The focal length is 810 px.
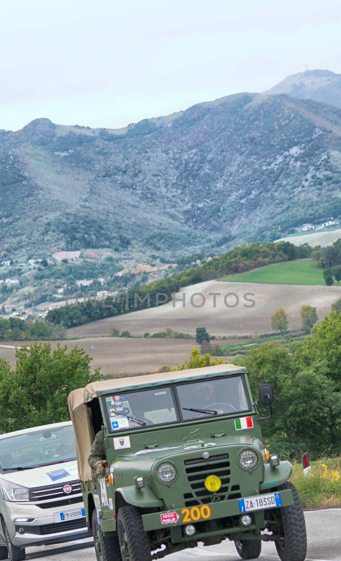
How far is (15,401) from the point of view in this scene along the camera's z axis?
47.0 metres

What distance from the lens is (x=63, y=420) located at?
151ft

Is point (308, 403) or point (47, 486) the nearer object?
point (47, 486)

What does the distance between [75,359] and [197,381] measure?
40639mm

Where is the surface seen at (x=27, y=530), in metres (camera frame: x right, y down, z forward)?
(-2.36, 4.11, 13.29)

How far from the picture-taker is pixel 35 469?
13.9m

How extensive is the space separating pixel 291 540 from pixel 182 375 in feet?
7.01

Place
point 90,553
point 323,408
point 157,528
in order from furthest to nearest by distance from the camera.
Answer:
point 323,408, point 90,553, point 157,528

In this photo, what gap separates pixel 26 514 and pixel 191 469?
6.33 meters

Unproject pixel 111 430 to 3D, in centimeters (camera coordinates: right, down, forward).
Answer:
(-64, 162, 876)

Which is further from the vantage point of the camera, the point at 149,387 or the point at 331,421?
the point at 331,421

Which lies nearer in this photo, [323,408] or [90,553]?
[90,553]

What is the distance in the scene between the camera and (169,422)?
884cm

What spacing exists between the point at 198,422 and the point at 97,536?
1790 millimetres

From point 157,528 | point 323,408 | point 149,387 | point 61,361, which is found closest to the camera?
point 157,528

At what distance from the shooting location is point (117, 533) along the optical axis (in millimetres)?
8313

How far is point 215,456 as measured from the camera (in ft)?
26.0

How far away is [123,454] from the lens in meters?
8.70

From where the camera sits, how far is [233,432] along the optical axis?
890 cm

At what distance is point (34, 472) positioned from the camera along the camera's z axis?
13.8 m

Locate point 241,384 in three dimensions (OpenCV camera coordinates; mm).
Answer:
(801, 1171, 9193)

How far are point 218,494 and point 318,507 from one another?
754 cm

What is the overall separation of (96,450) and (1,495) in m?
5.43
